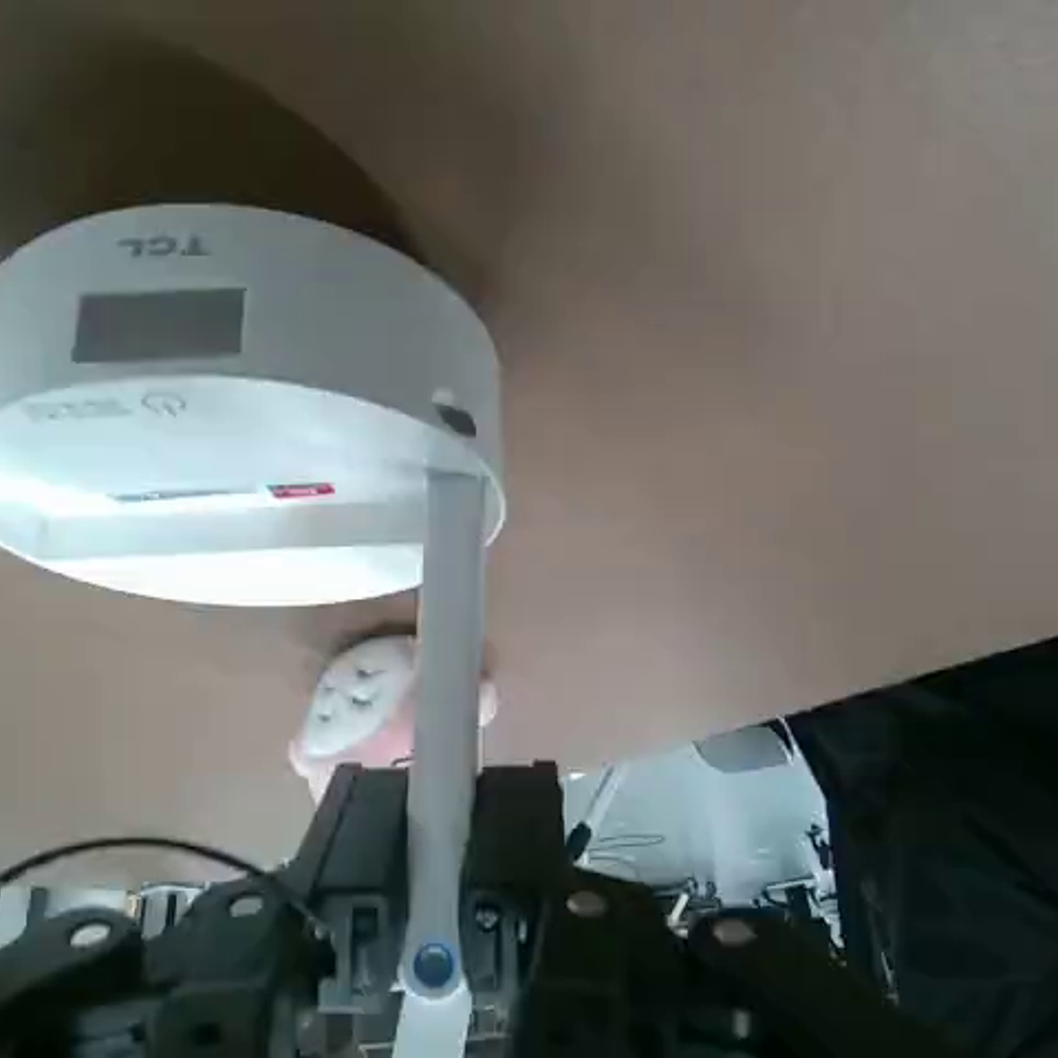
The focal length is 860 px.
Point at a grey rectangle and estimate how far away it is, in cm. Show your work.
Location: (173, 325)
Edges: (79, 330), (244, 322)
Span in the image = sqrt((244 - 79)^2 + (330 - 322)^2) = 165 px
True span: about 2.7 cm
Distance = focal length * true span / span in the image = 860 * 2.7 / 165 = 14.1 cm
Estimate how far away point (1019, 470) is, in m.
0.294
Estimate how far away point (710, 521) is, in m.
0.309
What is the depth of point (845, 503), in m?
0.305
